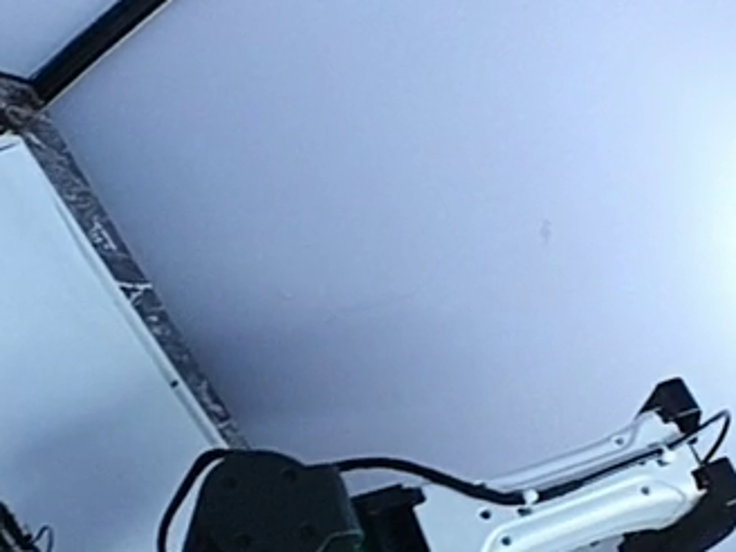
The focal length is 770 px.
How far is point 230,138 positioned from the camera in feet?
2.934

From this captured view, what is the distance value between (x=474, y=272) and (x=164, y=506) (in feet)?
1.365

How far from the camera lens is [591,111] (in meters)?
0.808

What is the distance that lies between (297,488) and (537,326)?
1.823 feet

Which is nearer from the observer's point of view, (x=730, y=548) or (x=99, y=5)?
(x=730, y=548)

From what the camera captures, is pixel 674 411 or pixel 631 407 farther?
pixel 631 407

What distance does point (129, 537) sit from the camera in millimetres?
544

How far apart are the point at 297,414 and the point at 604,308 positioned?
0.369 m

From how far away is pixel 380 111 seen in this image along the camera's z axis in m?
0.858

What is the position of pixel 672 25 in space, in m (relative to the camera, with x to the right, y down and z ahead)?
(0.340, -0.278, 0.783)

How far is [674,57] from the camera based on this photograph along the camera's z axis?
0.784 metres

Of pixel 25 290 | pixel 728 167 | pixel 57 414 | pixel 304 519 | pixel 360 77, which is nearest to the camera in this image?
pixel 304 519

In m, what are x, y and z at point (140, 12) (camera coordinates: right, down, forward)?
(-0.272, -0.332, 0.890)

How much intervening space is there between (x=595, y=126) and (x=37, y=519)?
2.186 feet

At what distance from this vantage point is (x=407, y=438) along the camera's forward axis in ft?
2.817

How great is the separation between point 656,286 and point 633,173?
12.1 centimetres

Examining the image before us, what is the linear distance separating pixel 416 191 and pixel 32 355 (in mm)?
453

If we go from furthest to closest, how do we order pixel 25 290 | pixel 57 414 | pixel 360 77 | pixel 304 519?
pixel 360 77 → pixel 25 290 → pixel 57 414 → pixel 304 519

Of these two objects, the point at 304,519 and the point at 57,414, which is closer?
the point at 304,519

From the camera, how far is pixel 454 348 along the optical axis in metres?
0.846

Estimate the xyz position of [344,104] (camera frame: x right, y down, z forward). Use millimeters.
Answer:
(-24, -195, 865)

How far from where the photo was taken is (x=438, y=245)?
846mm

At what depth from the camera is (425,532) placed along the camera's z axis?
0.382 metres
